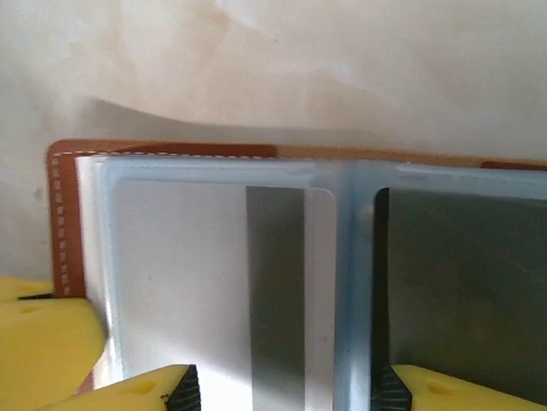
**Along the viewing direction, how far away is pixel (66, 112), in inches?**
5.0 in

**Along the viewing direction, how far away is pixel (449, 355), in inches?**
3.3 in

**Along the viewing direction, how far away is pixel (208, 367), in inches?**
4.2 in

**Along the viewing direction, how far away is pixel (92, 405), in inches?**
2.8 in

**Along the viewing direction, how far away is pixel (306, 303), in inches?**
3.6 in

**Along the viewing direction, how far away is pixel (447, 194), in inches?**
3.2 in

